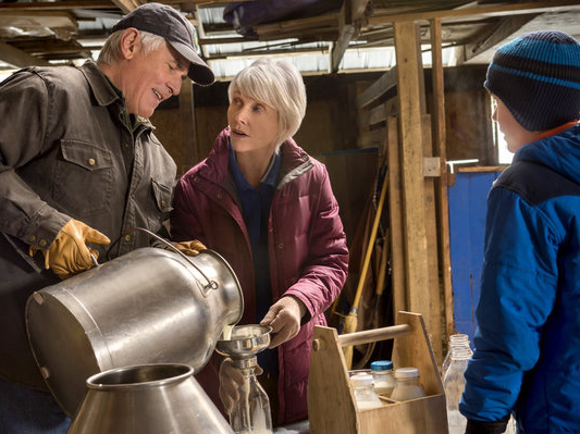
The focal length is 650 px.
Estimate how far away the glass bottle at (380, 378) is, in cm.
175.8
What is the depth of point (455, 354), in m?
1.878
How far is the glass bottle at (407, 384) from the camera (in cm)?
168.3
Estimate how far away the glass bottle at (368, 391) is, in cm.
165.8
